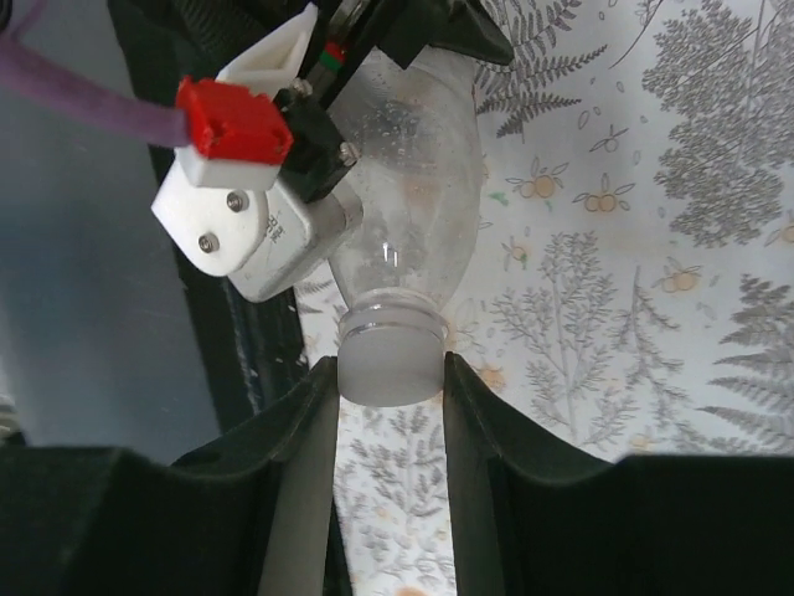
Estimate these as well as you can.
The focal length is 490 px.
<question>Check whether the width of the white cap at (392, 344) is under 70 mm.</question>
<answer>yes</answer>
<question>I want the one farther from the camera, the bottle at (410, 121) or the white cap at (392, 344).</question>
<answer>My answer is the bottle.</answer>
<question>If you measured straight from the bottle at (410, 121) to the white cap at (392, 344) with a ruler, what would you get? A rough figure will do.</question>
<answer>Around 8 cm, point to point.</answer>
